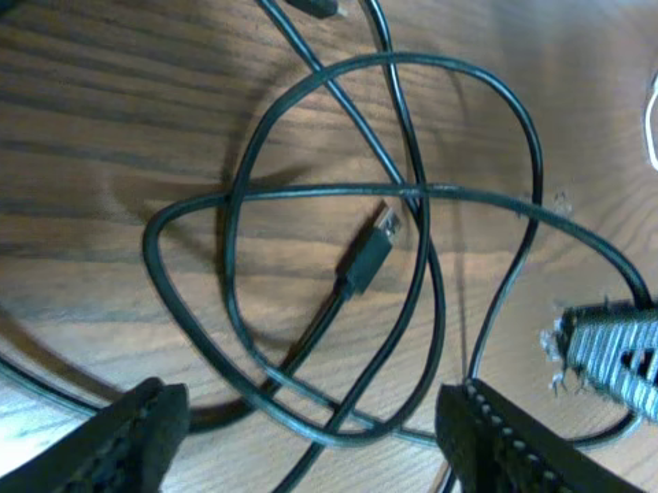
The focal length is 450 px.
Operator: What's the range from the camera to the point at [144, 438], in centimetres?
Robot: approximately 7.5 centimetres
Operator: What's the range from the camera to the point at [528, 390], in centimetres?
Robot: approximately 30.8 centimetres
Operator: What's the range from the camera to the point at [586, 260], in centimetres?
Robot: approximately 35.8 centimetres
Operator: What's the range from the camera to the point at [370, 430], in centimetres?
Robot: approximately 19.6 centimetres
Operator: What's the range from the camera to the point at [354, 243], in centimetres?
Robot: approximately 19.5 centimetres
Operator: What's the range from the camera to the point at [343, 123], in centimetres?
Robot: approximately 18.7 centimetres
